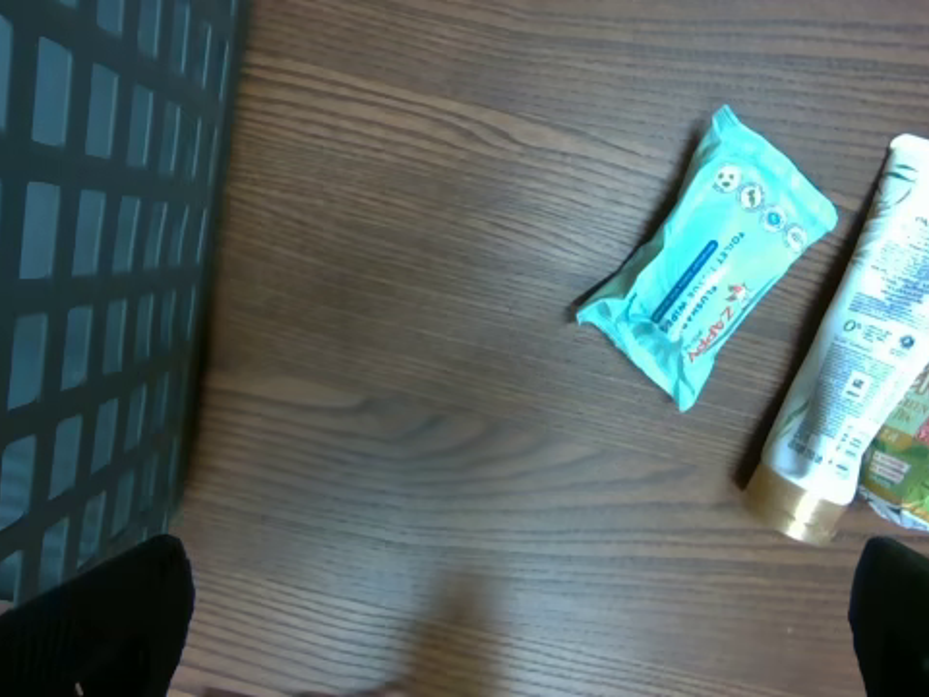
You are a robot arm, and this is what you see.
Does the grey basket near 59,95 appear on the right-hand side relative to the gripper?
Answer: no
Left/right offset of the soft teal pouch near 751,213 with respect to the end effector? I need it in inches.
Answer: right: 4.6
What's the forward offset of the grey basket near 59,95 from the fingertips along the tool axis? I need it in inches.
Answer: 4.5
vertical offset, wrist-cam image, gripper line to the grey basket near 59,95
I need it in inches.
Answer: up: 2.4
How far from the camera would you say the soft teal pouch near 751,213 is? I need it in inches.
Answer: 12.0
